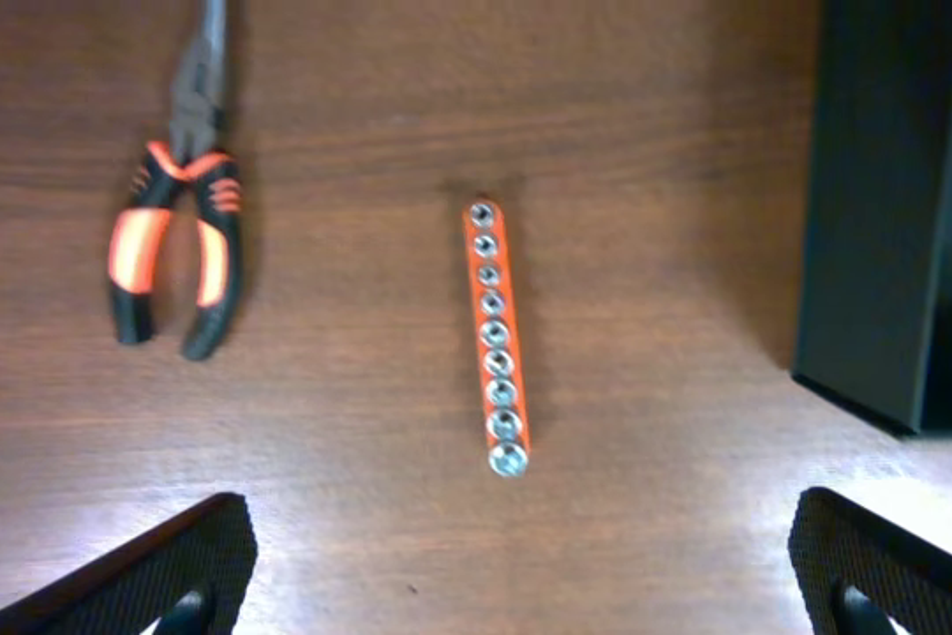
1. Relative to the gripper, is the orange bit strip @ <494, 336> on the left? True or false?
true
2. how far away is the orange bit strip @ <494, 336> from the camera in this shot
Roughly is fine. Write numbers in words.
ten inches
